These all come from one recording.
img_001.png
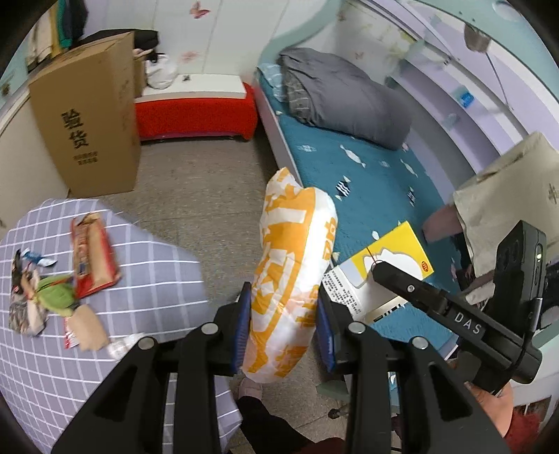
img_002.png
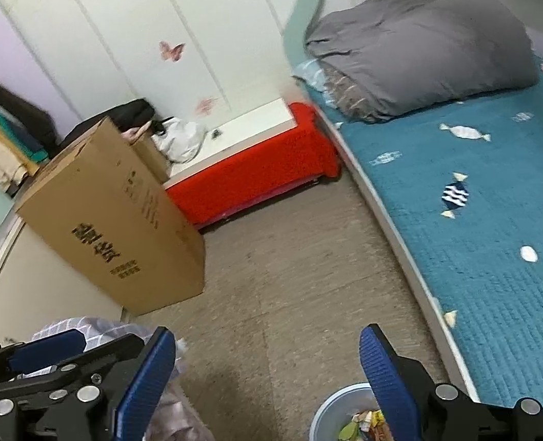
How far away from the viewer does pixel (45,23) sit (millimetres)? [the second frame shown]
Roughly 1065 mm from the viewpoint.
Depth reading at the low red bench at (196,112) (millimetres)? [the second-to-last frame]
About 1061 mm.
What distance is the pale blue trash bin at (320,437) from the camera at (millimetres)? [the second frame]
The pale blue trash bin at (320,437) sits about 618 mm away.
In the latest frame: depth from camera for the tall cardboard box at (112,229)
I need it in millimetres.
Close to 1114 mm.
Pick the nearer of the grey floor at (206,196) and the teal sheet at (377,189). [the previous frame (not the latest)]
The teal sheet sits closer.
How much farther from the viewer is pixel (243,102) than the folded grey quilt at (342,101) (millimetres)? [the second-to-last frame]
Around 189 mm, I think.
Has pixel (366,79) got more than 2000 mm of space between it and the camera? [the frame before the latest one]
nope
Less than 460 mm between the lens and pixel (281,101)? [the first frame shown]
nope
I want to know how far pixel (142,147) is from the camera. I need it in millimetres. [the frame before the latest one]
1147 mm.
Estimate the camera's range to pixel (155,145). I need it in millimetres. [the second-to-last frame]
Pixel (155,145) sits about 1187 mm away.
